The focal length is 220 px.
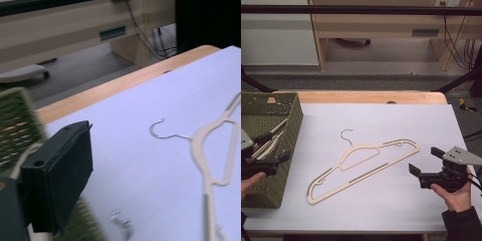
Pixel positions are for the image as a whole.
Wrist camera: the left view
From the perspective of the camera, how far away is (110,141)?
39.9 cm

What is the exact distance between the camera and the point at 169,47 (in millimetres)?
2008

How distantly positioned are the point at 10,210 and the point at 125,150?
0.32 meters

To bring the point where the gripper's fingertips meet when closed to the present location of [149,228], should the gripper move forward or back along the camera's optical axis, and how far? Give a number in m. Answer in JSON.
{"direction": "forward", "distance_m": 0.158}

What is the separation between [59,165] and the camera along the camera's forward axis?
72 mm

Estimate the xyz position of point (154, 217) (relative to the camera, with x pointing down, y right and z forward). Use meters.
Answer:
(0.126, 0.044, 0.278)

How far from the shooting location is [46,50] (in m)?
1.44

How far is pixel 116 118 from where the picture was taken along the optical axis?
44.3 centimetres

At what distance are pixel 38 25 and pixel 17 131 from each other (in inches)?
46.33

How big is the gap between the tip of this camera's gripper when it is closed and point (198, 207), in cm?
21.3

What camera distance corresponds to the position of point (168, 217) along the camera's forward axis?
0.901 ft

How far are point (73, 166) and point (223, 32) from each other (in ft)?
4.41

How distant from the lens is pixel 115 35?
1.62m

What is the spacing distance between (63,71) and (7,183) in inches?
80.75

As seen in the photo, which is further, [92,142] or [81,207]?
[92,142]

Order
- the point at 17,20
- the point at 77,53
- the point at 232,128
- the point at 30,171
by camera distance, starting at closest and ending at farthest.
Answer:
the point at 30,171 < the point at 232,128 < the point at 17,20 < the point at 77,53

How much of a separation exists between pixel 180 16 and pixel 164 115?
1.27m

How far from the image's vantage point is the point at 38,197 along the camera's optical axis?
0.07 metres

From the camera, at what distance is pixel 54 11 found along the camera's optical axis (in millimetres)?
1343

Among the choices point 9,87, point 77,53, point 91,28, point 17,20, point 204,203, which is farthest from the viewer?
point 77,53

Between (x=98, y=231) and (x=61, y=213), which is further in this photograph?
(x=98, y=231)

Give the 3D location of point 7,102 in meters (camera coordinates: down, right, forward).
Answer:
(-0.025, -0.157, 0.332)

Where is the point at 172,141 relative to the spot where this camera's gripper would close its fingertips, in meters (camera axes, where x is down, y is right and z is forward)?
(0.029, 0.066, 0.267)

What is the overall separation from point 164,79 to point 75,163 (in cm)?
49.1

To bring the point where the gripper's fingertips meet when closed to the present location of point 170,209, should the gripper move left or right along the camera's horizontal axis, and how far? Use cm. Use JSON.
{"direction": "right", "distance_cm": 4.0}

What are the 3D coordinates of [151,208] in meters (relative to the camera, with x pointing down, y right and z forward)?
(0.118, 0.041, 0.288)

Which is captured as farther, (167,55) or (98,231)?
(167,55)
